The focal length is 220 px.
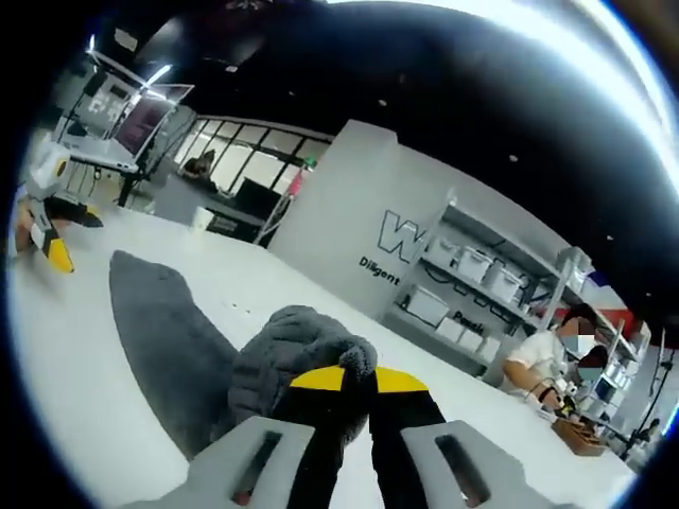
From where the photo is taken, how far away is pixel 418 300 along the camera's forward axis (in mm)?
2127

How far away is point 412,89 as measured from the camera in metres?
1.690

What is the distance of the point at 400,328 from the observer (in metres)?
2.417

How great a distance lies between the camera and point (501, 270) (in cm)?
171.9

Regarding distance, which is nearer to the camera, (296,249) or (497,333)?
(497,333)

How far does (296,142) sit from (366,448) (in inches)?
182.73

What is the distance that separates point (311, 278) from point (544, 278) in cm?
294.7

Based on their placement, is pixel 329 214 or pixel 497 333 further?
pixel 329 214

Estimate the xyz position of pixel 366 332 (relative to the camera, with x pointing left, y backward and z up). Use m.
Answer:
(-0.047, -0.719, -0.222)

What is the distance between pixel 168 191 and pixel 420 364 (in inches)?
116.86

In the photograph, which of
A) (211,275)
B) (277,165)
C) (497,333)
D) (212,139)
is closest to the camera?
(211,275)

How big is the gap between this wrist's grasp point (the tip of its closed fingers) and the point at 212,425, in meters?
0.165

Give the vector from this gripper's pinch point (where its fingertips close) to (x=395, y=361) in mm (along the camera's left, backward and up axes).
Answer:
(-109, -459, -216)

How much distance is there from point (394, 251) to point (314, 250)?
1001 millimetres

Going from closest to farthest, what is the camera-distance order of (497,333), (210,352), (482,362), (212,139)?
(210,352) → (482,362) → (497,333) → (212,139)

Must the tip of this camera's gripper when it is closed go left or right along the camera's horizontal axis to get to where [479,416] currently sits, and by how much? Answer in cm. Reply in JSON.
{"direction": "right", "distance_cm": 32.8}

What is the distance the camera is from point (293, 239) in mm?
2903

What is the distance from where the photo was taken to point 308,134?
147.04 inches

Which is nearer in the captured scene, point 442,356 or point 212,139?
point 442,356

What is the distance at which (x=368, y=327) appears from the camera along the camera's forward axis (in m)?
0.793

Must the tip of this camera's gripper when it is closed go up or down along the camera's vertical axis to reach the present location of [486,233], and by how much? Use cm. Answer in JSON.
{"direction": "up", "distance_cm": 37.8}

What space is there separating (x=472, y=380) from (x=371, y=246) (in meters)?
2.102

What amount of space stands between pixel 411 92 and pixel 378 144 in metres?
1.016

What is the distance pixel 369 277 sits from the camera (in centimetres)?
268.4

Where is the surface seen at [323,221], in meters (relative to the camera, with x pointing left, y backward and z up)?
(0.375, -2.839, 0.562)

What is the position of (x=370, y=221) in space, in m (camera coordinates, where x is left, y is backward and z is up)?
(-0.227, -2.729, 0.538)

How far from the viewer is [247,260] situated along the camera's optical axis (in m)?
0.739
